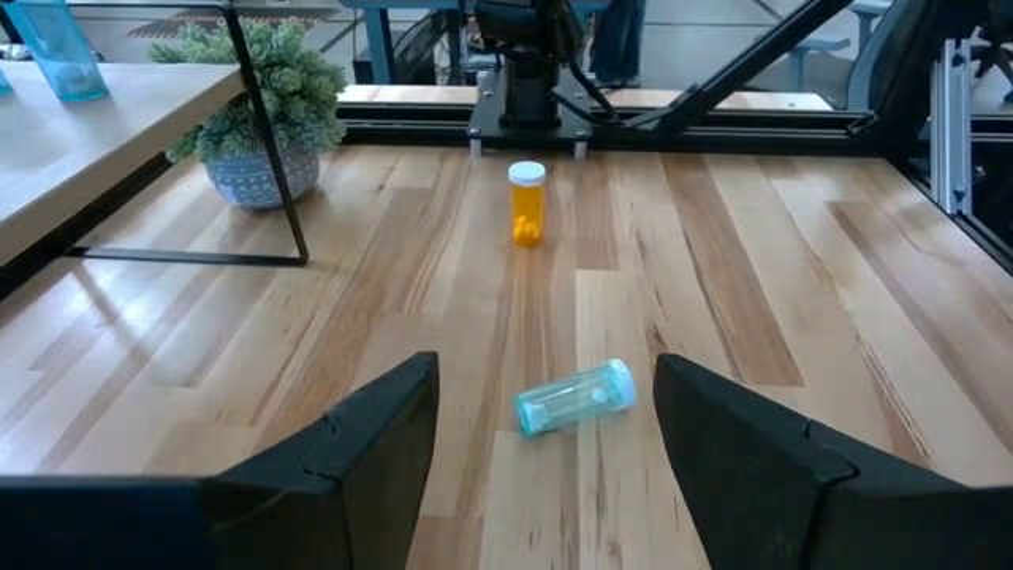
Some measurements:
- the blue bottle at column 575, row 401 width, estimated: 2 cm
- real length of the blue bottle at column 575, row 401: 6 cm
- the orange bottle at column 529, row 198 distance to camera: 38 cm
